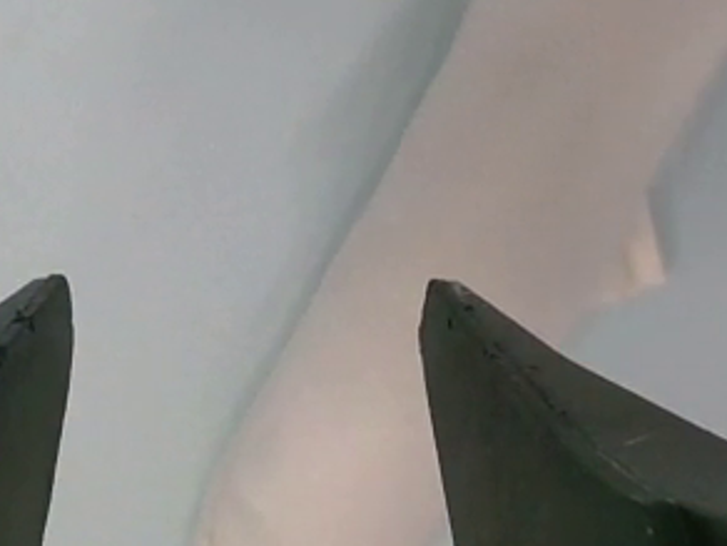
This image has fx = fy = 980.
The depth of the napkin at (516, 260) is 10.6 in.
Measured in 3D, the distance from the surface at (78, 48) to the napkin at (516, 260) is 5.3 in.
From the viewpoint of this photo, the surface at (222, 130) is 10.5 in away.
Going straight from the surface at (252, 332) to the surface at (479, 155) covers 3.2 in.
